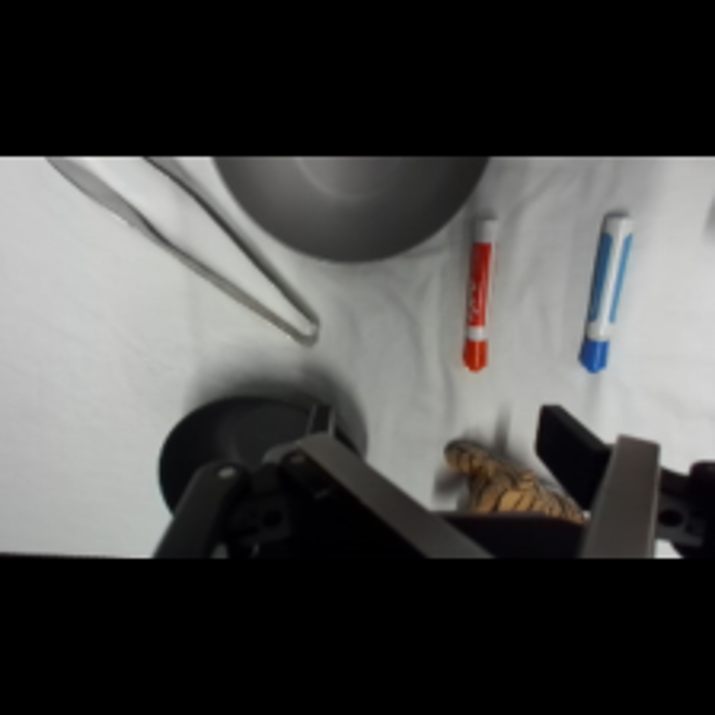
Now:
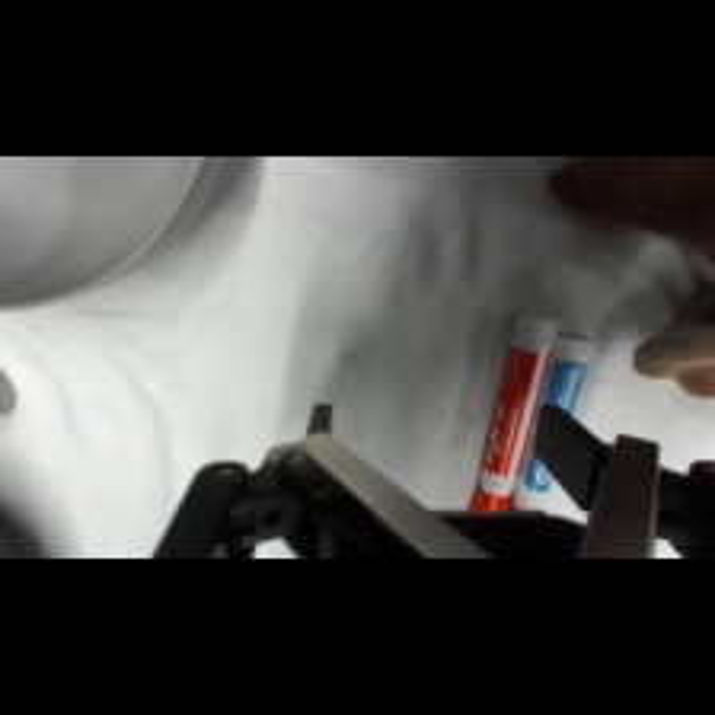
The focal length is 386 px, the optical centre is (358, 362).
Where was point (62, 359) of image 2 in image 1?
[348, 293]
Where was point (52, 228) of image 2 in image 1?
[346, 210]
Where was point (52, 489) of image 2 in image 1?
[346, 377]
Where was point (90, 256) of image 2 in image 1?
[385, 222]
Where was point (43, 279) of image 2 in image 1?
[372, 240]
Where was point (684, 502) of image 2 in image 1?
on the gripper
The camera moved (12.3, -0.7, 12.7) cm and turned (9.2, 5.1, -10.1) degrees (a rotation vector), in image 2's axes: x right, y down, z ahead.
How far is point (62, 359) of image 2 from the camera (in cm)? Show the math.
In image 1: (348, 293)
Lens distortion: small
Without the rotation = (348, 293) rotated by (-9.2, -5.1, 10.1) degrees = (321, 352)
Parallax in x = 321 - 62 = 259 px
Pixels from centre = 321 - 358 = -37 px
Depth = (focal length * move right - pixels from centre * move ahead) / parallax = (386 * 12.3 - (-37) * 12.7) / 259 = (4747.8 - (-469.9)) / 259 = 5217.7 / 259 = 20.1 cm
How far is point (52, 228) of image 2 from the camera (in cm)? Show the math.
In image 1: (346, 210)
Lens distortion: small
Without the rotation = (346, 210) rotated by (-9.2, -5.1, 10.1) degrees = (333, 274)
Parallax in x = 333 - 52 = 281 px
Pixels from centre = 333 - 358 = -25 px
Depth = (focal length * move right - pixels from centre * move ahead) / parallax = (386 * 12.3 - (-25) * 12.7) / 281 = (4747.8 - (-317.5)) / 281 = 5065.3 / 281 = 18.0 cm
